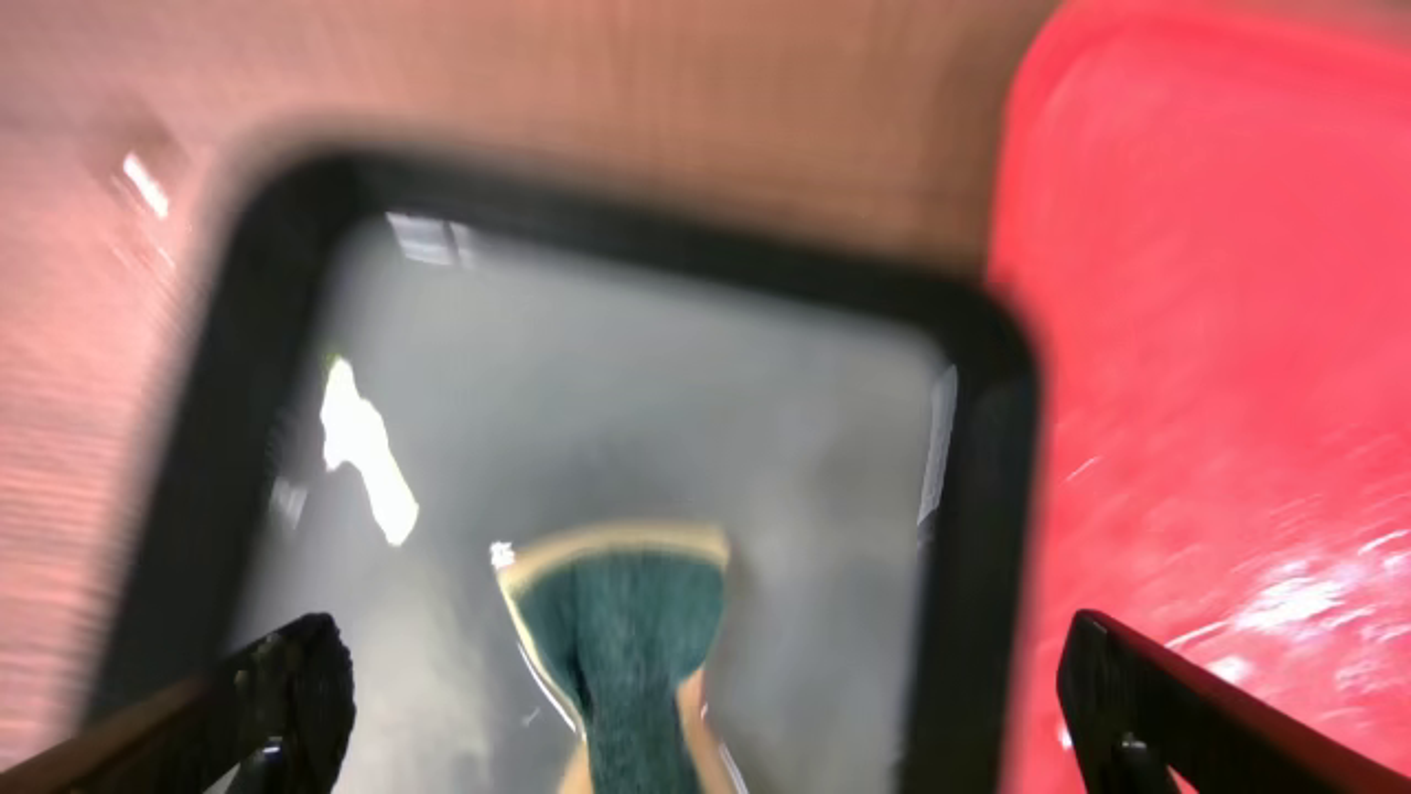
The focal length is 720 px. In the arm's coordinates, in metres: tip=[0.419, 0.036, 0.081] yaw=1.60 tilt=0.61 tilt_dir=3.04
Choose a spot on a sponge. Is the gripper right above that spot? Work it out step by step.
Sponge: pixel (609, 642)
Spot straight below the gripper: (671, 576)
Gap right in the image ≈ -0.014 m
Gap up in the image ≈ -0.013 m
Image right, in the arm's axes = (cos(yaw), sin(yaw)) = (cos(1.60), sin(1.60)) = (-0.029, 1.000)
Image up, in the arm's axes = (-sin(yaw), cos(yaw)) = (-1.000, -0.029)
Move = gap right · image right + gap up · image up = -0.014 · (-0.029, 1.000) + (-0.013) · (-1.000, -0.029) = (0.013, -0.014) m
Target = tip + move = (0.419, 0.036) + (0.013, -0.014) = (0.432, 0.022) m
Distance to move = √(0.013² + (-0.014)²) = 0.019 m
Lined up (within 0.02 m)? 0.019 < 0.02, so yes
